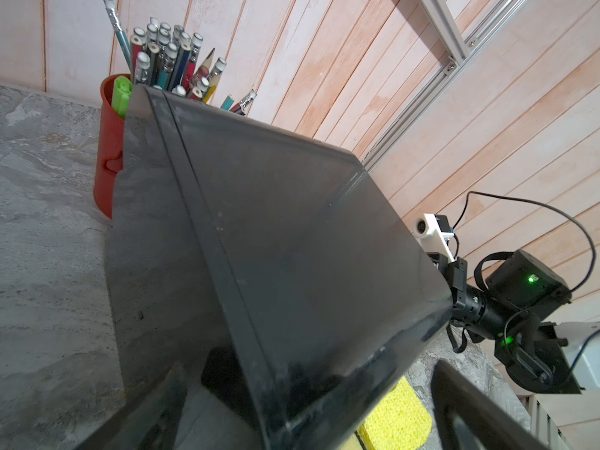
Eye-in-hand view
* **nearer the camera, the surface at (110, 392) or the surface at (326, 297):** the surface at (326, 297)
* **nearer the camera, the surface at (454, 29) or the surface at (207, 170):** the surface at (207, 170)
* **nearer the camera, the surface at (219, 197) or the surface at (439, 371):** the surface at (439, 371)
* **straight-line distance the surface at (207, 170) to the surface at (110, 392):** 0.188m
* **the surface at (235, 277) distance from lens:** 0.096m
